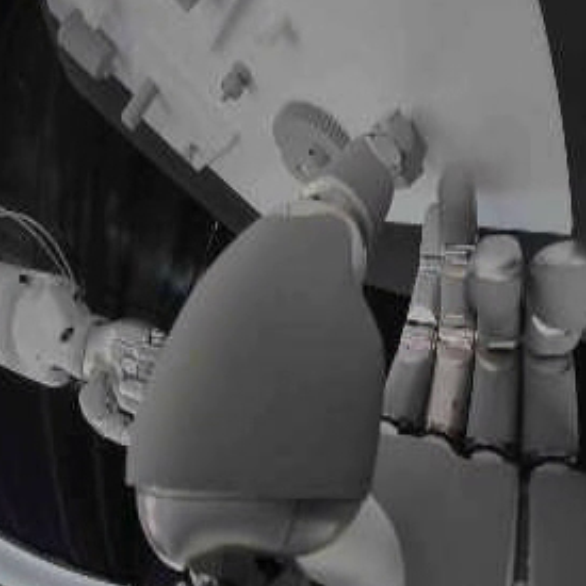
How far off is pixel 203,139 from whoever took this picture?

approximately 27.9 centimetres

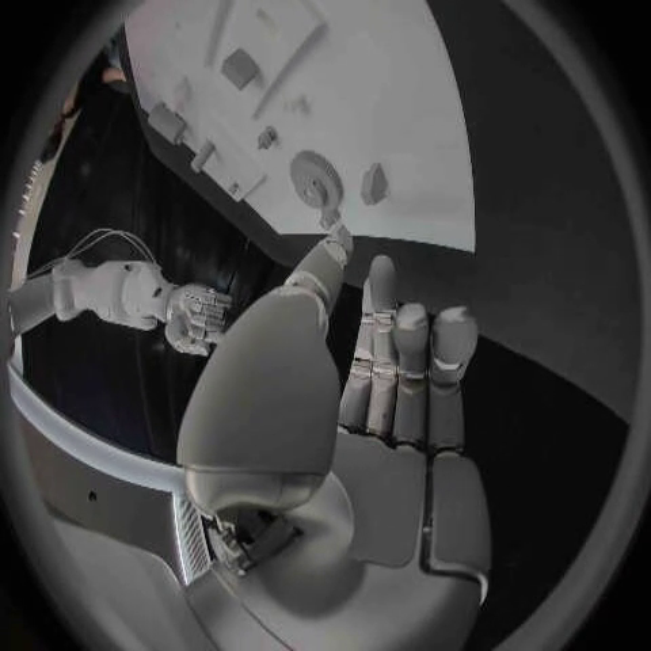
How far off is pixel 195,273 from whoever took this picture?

approximately 108.7 centimetres

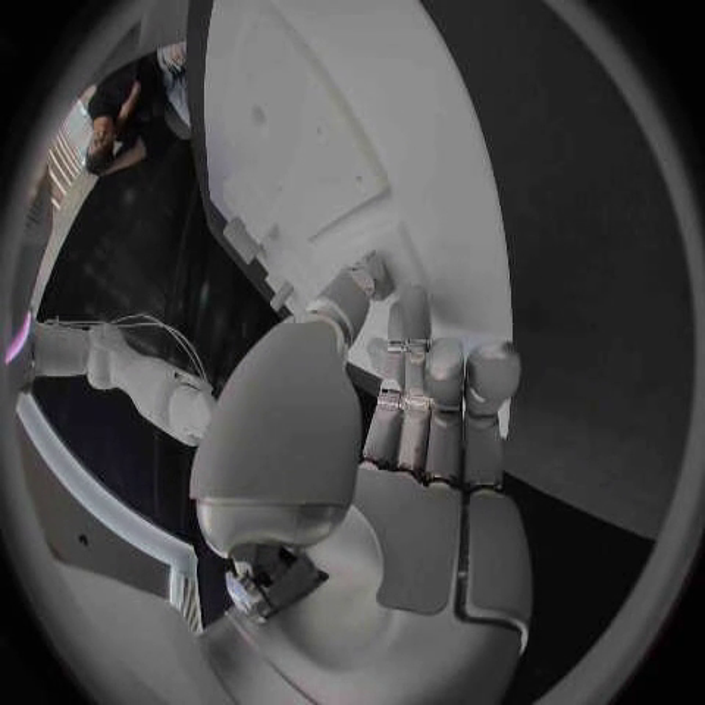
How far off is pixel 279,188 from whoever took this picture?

approximately 13.8 centimetres

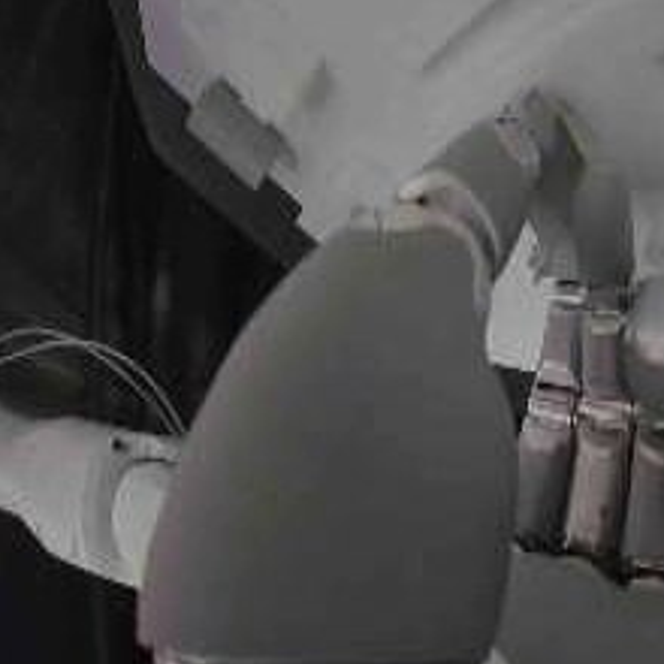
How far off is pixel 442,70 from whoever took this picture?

approximately 13.2 centimetres

